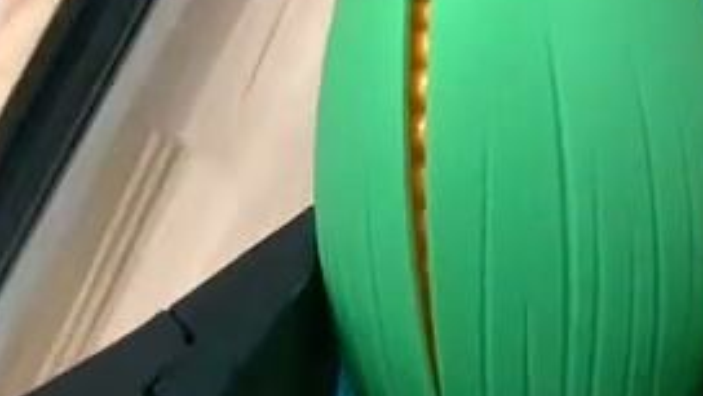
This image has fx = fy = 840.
From where the picture was taken, pixel (619, 115) is about 3 inches away.
Subtracting the depth of pixel (590, 9) from that of pixel (71, 143) gives 8 inches.
The nearer to the camera, of pixel (257, 231) and pixel (611, 154), is pixel (611, 154).
Between pixel (187, 177) and pixel (474, 296), the object deeper in the scene is pixel (187, 177).
The distance of pixel (590, 9) from pixel (71, 143) is about 9 inches.
The actual distance between pixel (474, 296) and pixel (257, 231) is close to 8 inches.
